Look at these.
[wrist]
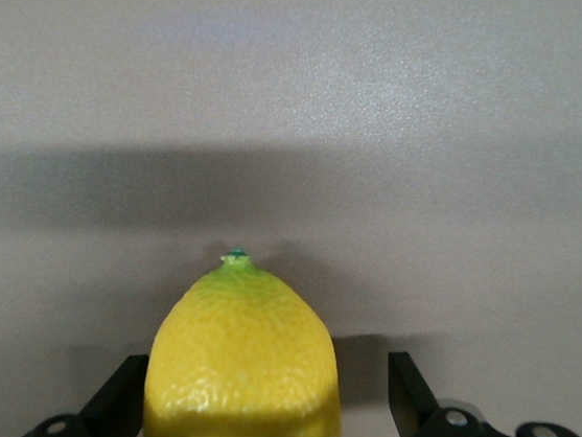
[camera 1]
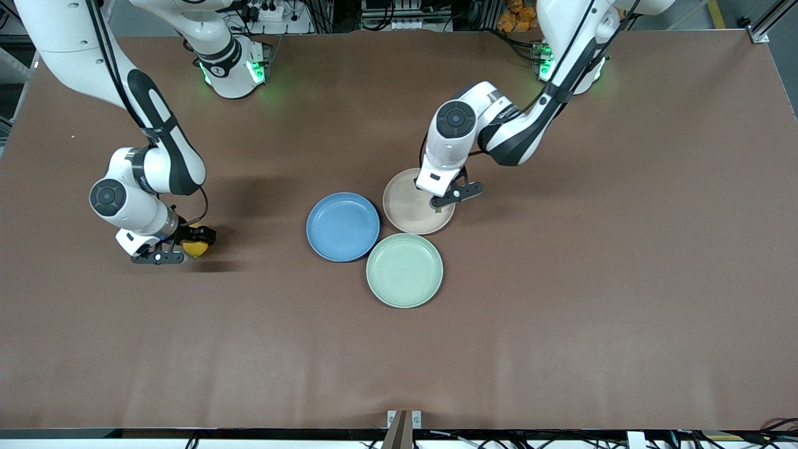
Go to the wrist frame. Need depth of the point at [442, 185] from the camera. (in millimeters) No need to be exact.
146 millimeters
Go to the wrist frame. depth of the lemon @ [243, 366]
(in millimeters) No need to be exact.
101 millimeters
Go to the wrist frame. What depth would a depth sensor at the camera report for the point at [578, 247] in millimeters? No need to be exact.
151 millimeters
